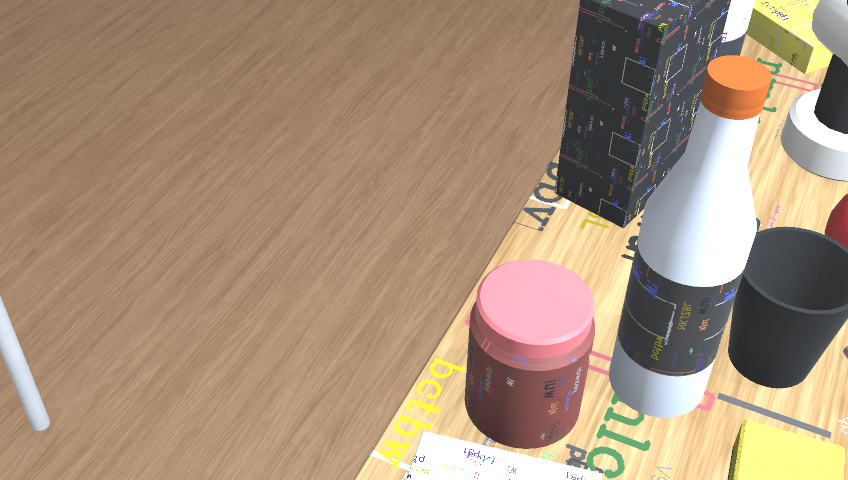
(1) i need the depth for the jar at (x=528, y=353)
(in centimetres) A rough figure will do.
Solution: Roughly 53 cm.
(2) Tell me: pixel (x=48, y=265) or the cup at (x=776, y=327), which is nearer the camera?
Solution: The cup at (x=776, y=327).
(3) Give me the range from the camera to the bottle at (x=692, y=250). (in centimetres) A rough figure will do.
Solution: Roughly 52 cm.
